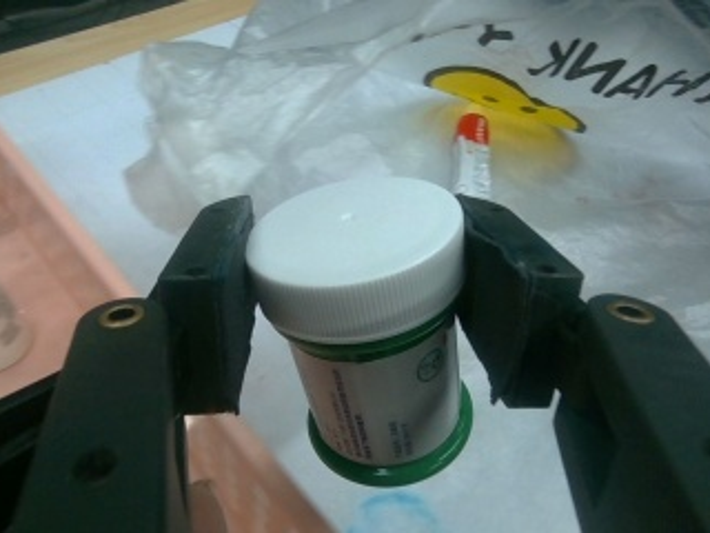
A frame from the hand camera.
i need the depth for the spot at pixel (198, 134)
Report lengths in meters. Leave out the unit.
0.325
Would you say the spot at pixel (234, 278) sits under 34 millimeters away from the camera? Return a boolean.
false
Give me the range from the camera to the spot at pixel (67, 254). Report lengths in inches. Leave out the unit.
7.0
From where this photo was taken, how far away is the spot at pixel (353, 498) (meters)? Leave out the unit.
0.196
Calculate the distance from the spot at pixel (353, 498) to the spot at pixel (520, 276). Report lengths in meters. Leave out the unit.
0.161
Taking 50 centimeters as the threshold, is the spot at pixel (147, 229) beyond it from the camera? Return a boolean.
false
